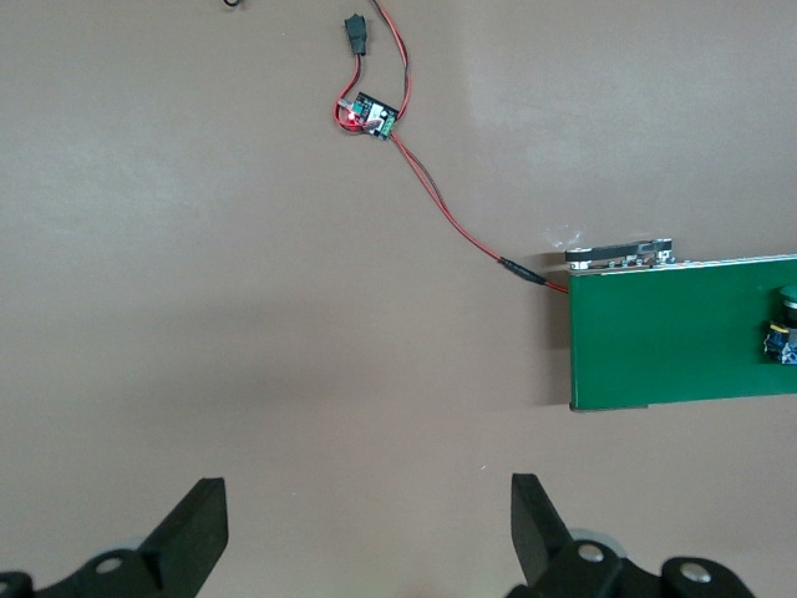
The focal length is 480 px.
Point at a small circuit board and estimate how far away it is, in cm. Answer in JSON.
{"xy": [375, 115], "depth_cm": 52.8}
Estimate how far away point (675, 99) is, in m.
0.527
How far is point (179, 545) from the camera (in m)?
0.118
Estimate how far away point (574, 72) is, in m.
0.525
